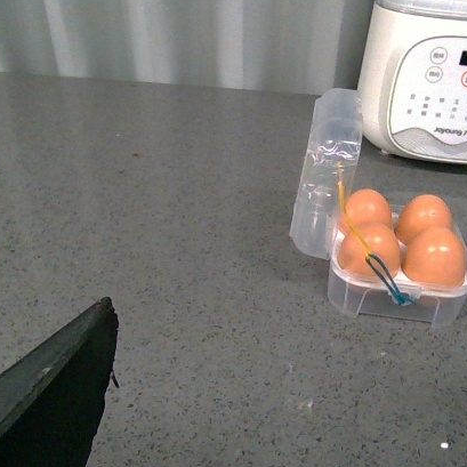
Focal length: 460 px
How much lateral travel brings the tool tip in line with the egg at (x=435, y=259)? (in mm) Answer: It comes to 109mm to the right.
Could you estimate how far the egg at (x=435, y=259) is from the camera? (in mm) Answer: Its depth is about 306mm.
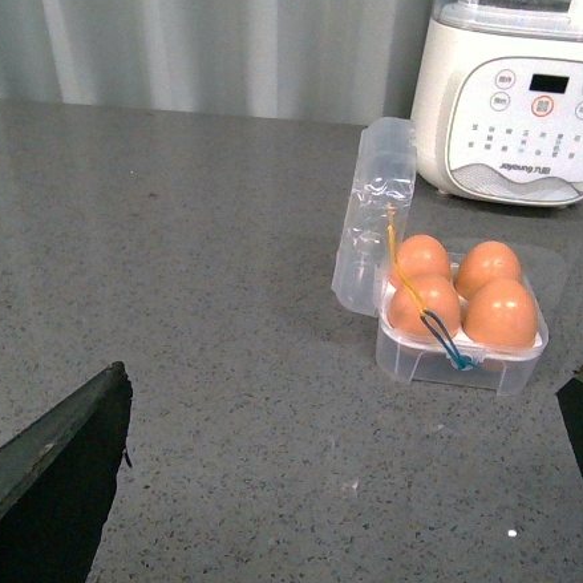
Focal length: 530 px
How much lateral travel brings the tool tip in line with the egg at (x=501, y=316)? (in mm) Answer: It comes to 109mm to the right.
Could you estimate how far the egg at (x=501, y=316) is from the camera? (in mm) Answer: Its depth is about 306mm.
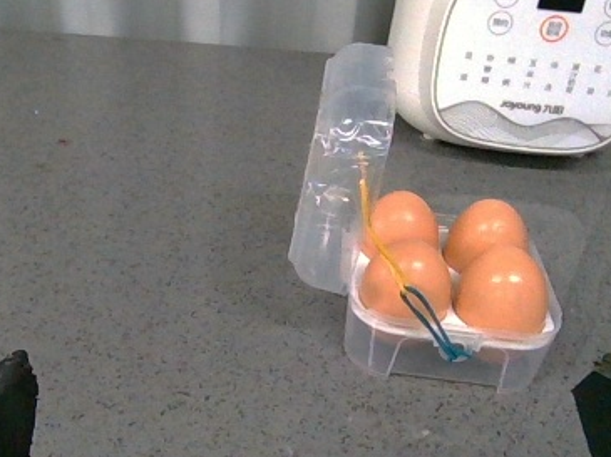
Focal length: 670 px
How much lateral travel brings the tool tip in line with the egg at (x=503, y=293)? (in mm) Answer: It comes to 109mm to the right.
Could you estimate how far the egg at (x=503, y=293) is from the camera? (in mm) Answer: Its depth is about 306mm.
